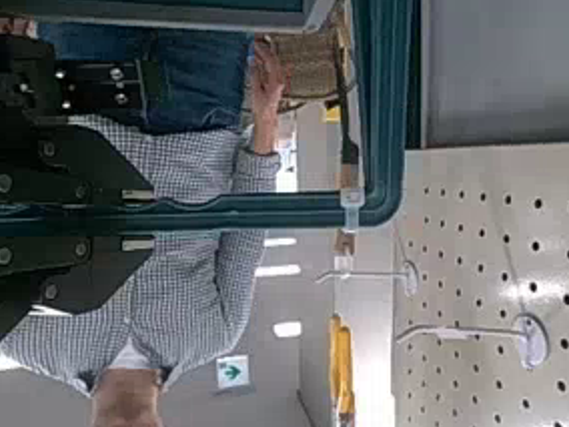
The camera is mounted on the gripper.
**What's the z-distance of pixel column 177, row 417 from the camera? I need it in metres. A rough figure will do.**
It's 3.26 metres away.

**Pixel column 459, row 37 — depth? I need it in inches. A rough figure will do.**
Approximately 16 inches.

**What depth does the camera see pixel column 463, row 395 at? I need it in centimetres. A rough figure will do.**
That's 37 centimetres.

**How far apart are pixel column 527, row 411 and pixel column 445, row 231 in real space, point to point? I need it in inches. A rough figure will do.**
The distance is about 6 inches.

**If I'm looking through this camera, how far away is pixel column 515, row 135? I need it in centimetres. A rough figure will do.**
Roughly 33 centimetres from the viewpoint.

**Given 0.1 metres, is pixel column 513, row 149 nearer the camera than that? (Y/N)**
N.

